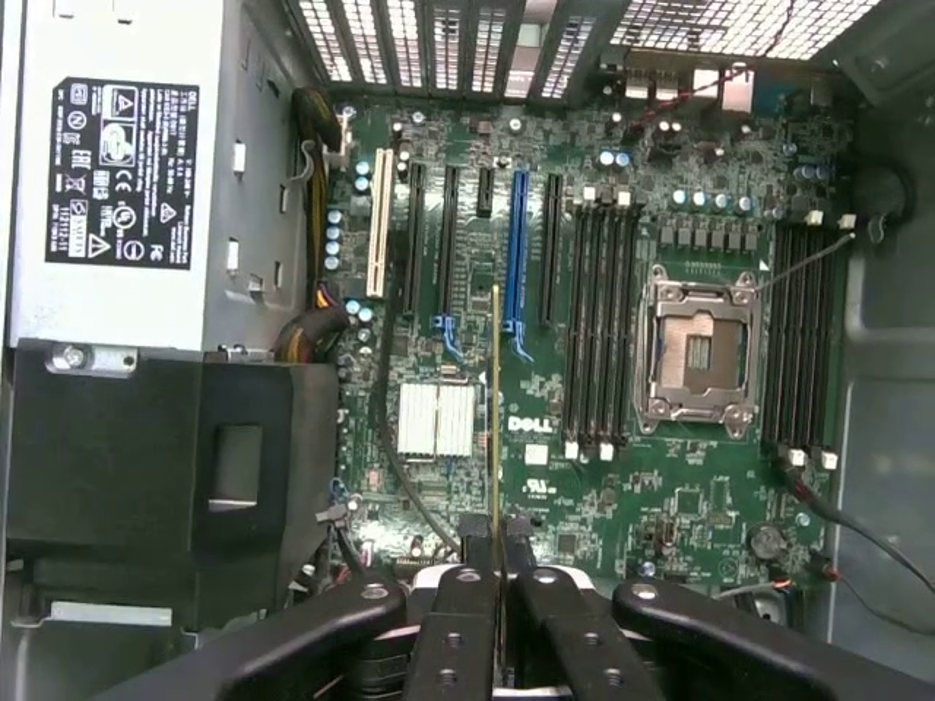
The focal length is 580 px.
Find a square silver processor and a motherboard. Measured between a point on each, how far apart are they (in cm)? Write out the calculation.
Square silver processor: at (699, 332), depth ≈ 35.1 cm
Motherboard: at (634, 232), depth ≈ 35.0 cm
Difference in the image plane ≈ 7.2 cm
Depth difference = 35.1 - 35.0 = 0.1 cm
Total distance = √(difference in the image plane² + depth difference²) = √(7.2² + 0.1²) = 7.2 cm
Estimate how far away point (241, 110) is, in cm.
22.5
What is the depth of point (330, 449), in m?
0.31
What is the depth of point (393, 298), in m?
0.34
